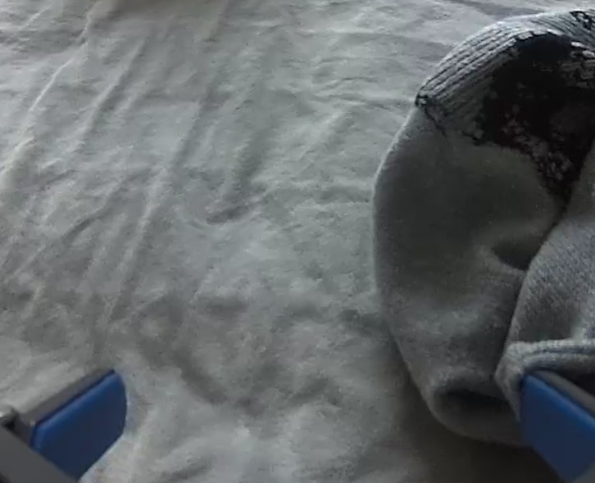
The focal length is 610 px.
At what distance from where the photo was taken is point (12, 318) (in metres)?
0.21

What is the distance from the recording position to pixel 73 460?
11.4cm

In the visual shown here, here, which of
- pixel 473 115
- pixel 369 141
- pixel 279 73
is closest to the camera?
pixel 473 115

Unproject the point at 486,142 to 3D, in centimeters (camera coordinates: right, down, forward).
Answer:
(5.7, -3.0, 17.8)

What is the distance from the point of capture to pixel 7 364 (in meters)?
0.20

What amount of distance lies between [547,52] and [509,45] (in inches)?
0.48

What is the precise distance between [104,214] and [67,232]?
17mm

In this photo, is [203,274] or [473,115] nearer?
[473,115]

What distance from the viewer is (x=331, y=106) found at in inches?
11.16

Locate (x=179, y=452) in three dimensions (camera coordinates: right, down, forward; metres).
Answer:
(-0.037, 0.066, 0.182)

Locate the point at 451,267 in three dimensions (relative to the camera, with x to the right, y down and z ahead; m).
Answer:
(0.045, 0.008, 0.174)

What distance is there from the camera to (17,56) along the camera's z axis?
0.33 meters

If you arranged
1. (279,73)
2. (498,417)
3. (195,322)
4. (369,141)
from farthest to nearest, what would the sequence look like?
(279,73)
(369,141)
(195,322)
(498,417)

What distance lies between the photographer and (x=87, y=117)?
11.28 inches

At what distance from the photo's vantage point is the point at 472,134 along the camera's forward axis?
0.18 metres

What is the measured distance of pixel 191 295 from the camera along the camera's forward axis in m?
0.22

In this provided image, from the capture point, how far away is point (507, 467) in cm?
17.3

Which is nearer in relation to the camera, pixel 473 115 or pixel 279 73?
pixel 473 115

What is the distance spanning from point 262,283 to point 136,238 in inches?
2.19

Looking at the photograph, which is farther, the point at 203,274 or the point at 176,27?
the point at 176,27

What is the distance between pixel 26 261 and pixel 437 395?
16.8 centimetres

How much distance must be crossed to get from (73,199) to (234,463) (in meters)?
0.14

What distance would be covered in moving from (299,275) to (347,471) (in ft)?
0.25
